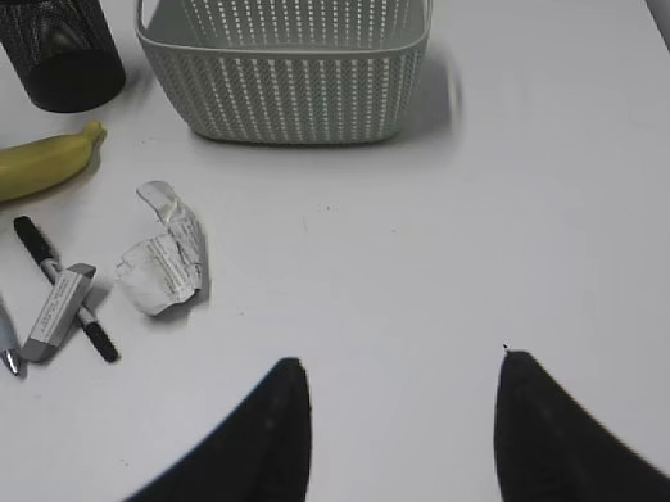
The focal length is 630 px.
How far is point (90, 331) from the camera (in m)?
0.372
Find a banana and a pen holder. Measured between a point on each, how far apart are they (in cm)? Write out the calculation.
Banana: pixel (35, 166), depth ≈ 43.4 cm
Pen holder: pixel (55, 37), depth ≈ 46.8 cm
Gap across the image ≈ 10.0 cm
Depth gap = 46.8 − 43.4 = 3.4 cm
Total distance = √(gap across the image² + depth gap²) = √(10.0² + 3.4²) = 10.6 cm
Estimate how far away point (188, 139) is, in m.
0.487
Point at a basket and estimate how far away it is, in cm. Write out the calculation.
Position in the image: (258, 64)
Opposite edges: (152, 66), (420, 66)
Size in pixels = 420 − 152 = 268 px
Actual size ≈ 18.3 cm
Depth = focal length × actual size / size in pixels = 630 × 18.3 / 268 = 43.0 cm
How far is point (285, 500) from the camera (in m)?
0.098
